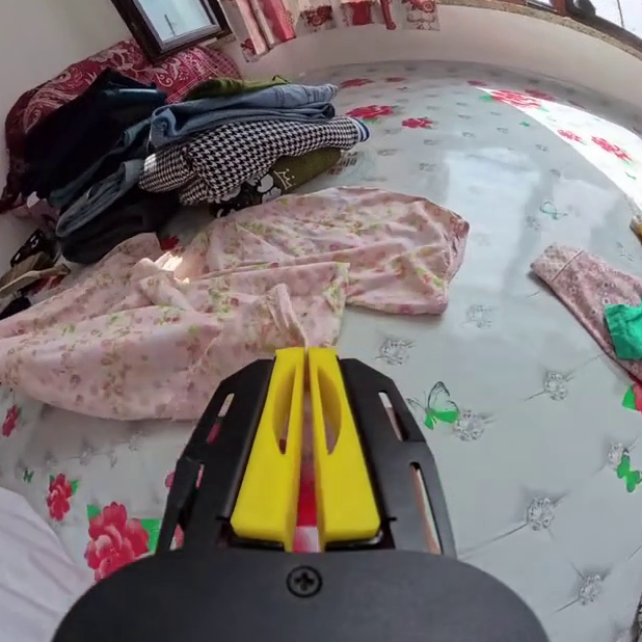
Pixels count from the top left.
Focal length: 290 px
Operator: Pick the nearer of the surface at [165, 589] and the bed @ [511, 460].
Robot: surface at [165, 589]
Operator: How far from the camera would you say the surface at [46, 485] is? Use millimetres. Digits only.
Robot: 300
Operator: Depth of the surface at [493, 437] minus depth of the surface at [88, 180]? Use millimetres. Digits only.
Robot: -291
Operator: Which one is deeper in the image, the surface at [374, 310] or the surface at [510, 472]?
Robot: surface at [374, 310]
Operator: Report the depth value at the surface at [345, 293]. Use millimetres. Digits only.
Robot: 392
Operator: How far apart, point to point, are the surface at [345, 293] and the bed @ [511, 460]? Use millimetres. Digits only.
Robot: 281
